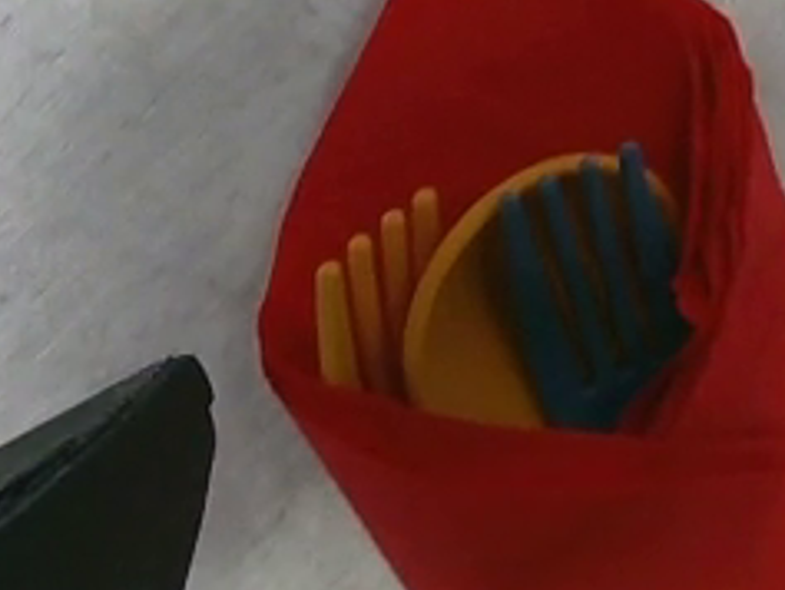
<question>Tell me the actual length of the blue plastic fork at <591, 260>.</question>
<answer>~30mm.</answer>
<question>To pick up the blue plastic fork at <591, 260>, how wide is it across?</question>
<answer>~20mm.</answer>
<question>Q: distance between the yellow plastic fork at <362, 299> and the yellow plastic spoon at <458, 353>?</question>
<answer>~13mm.</answer>
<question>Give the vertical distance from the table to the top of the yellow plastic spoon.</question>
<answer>~15mm.</answer>
